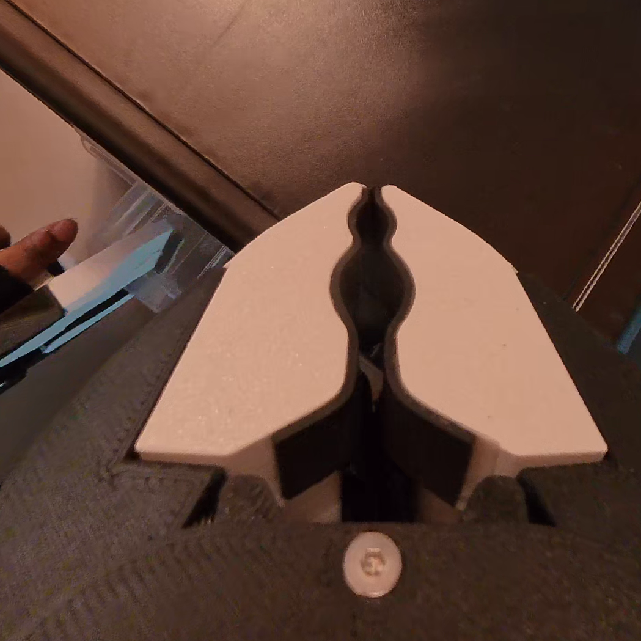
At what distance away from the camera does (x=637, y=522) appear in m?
0.06

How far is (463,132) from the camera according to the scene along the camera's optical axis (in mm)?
145

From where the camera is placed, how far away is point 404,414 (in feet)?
0.24

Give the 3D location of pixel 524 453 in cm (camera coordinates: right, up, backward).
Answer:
(2.7, -1.7, -6.7)

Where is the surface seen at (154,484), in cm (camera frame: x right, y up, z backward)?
(-2.0, -1.9, -6.8)

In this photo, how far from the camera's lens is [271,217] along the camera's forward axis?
5.53 inches

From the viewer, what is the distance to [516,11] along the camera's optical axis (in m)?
0.14

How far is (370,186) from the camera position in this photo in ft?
0.47

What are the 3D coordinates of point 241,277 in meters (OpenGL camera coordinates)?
(-0.014, 0.009, -0.096)

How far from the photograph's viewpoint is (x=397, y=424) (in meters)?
0.08

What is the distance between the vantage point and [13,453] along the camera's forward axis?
13.73 inches

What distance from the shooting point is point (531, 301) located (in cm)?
8.6
